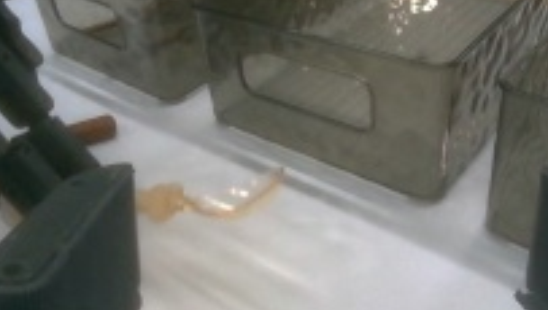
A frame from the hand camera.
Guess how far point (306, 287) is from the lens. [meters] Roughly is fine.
0.25 m or so.
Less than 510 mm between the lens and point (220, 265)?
Yes
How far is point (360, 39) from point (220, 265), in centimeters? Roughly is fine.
~23 cm
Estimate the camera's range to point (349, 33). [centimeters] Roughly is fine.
I'd say 44 cm.
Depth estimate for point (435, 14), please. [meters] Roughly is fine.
About 0.45 m.
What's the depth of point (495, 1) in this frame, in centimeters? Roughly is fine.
That's 46 cm.
